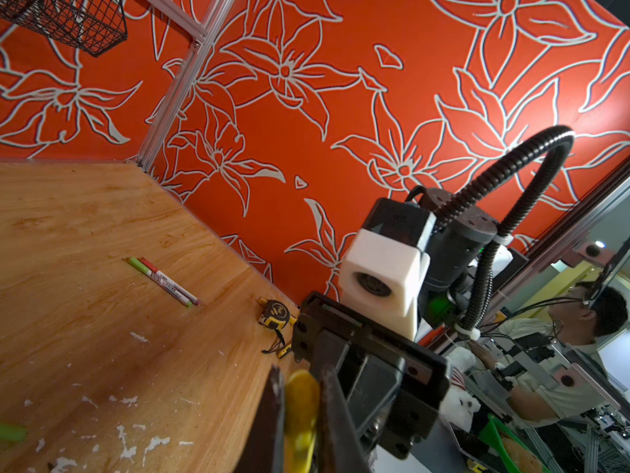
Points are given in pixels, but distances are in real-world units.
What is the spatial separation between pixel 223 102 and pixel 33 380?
70.1 cm

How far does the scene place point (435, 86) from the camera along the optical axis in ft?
2.22

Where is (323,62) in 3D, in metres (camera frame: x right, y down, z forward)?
(0.021, -0.426, 0.701)

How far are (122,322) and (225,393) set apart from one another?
19.3 cm

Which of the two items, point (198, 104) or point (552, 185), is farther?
point (198, 104)

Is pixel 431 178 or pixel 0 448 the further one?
pixel 431 178

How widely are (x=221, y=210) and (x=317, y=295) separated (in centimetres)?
71.5

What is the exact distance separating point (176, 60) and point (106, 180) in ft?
1.17

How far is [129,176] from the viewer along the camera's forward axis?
2.288 ft

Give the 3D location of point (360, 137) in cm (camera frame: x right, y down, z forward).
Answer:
(11.9, -24.9, 73.0)

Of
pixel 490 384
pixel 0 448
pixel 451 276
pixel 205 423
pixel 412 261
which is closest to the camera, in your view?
pixel 412 261

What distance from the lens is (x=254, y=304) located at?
659mm

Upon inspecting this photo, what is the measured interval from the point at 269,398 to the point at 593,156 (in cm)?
90.5

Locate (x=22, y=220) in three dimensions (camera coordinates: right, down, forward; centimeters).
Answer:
(-47.8, -2.4, 41.1)

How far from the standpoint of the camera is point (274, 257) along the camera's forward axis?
85.0cm

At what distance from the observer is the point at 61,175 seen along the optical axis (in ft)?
1.76

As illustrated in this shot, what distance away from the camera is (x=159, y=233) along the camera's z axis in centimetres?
61.1

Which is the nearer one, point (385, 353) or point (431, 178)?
point (385, 353)

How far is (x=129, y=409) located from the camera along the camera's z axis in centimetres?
33.8

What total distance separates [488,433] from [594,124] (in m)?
1.09

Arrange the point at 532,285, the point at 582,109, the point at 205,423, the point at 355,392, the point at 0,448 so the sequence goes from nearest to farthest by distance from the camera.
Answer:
the point at 355,392 → the point at 0,448 → the point at 205,423 → the point at 582,109 → the point at 532,285

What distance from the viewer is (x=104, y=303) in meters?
0.41

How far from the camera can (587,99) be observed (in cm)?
64.2
